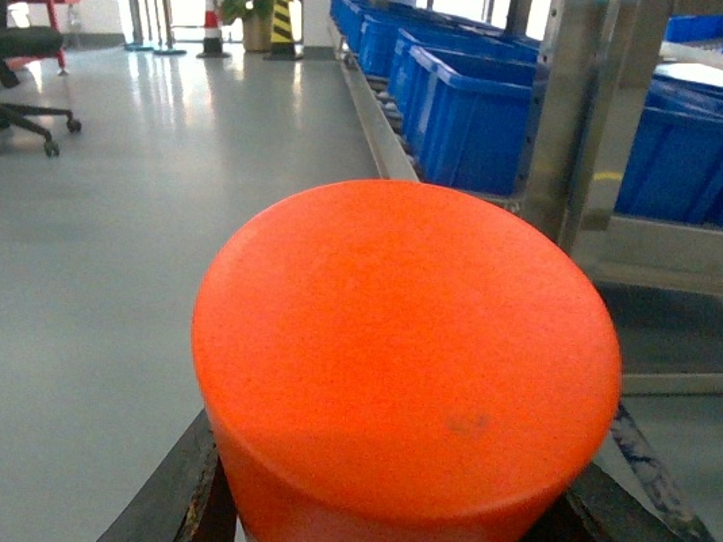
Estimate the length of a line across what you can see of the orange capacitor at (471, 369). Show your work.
Physical span ~ 5.0 cm
Edges: (218, 446), (614, 327)
Span in pixels = sqrt((614 - 218)**2 + (446 - 327)**2) = 413 px
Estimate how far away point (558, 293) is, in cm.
6.5
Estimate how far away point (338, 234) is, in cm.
6.7
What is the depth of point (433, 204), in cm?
7.0
